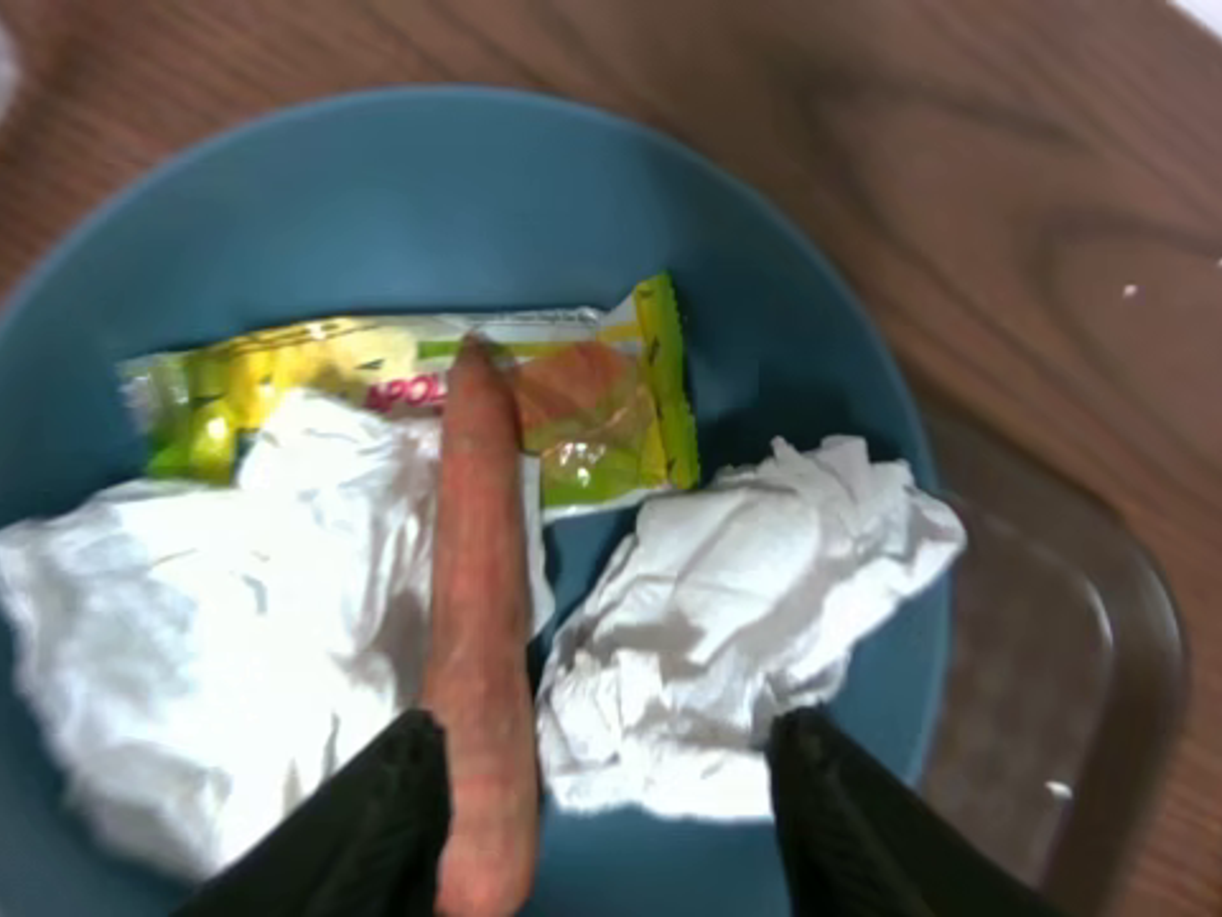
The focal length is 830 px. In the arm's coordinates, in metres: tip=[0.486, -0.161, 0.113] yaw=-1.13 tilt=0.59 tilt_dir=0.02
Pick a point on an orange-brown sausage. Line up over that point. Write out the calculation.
Orange-brown sausage: pixel (474, 691)
Where the gripper would land: (498, 653)
Offset right in the picture: about -0.004 m
Offset up in the picture: about -0.007 m
Picture right, in the arm's axes = (cos(yaw), sin(yaw)) = (cos(-1.13), sin(-1.13)) = (0.427, -0.904)
Picture up, in the arm's axes = (-sin(yaw), cos(yaw)) = (0.904, 0.427)
Move = offset right * picture right + offset up * picture up = -0.004 * (0.427, -0.904) + (-0.007) * (0.904, 0.427) = (-0.008, 0.001) m
Goal = tip + move = (0.486, -0.161) + (-0.008, 0.001) = (0.478, -0.160) m
Length of the move = sqrt((-0.008)^2 + 0.001^2) = 0.008 m
Lined up already (within 0.02 m)? 0.008 < 0.02, so yes
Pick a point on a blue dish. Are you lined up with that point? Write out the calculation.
Blue dish: pixel (400, 199)
Where the gripper would land: (498, 653)
Offset right in the picture: about -0.022 m
Offset up in the picture: about 0.099 m
Picture right, in the arm's axes = (cos(yaw), sin(yaw)) = (cos(-1.13), sin(-1.13)) = (0.427, -0.904)
Picture up, in the arm's axes = (-sin(yaw), cos(yaw)) = (0.904, 0.427)
Move = offset right * picture right + offset up * picture up = -0.022 * (0.427, -0.904) + 0.099 * (0.904, 0.427) = (0.080, 0.062) m
Goal = tip + move = (0.486, -0.161) + (0.080, 0.062) = (0.566, -0.099) m
Length of the move = sqrt(0.080^2 + 0.062^2) = 0.101 m
Lined up (within 0.02 m)? 0.101 >= 0.02, so no
